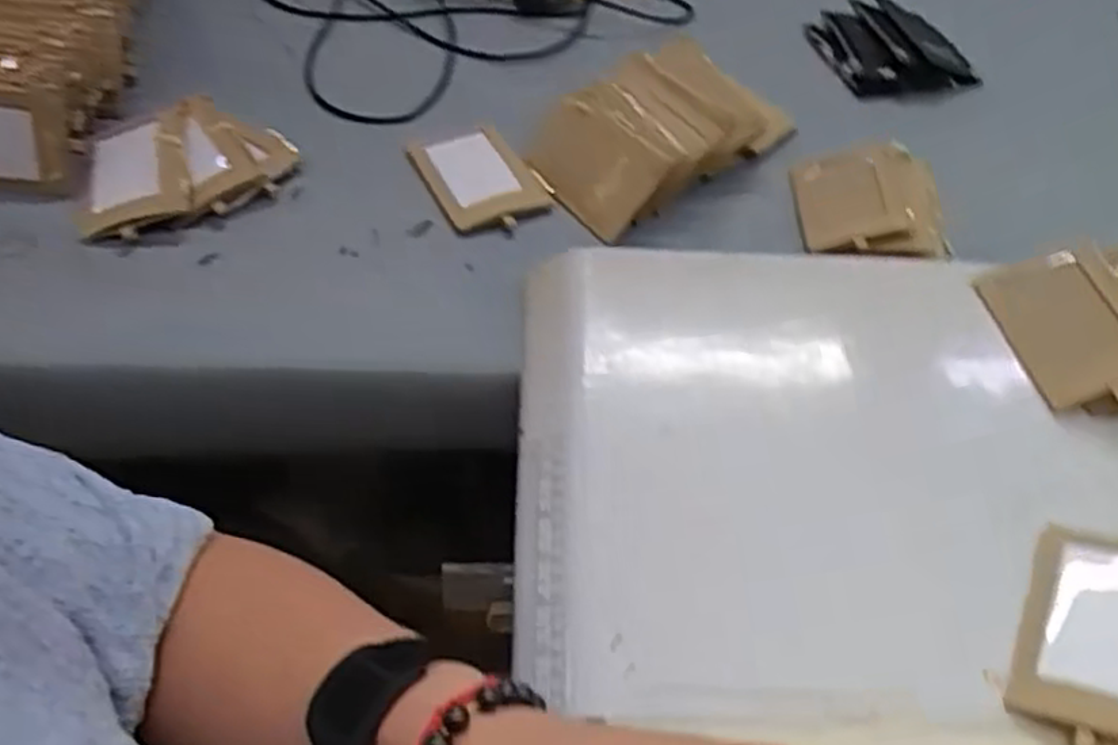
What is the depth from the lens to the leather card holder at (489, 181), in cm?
68.3
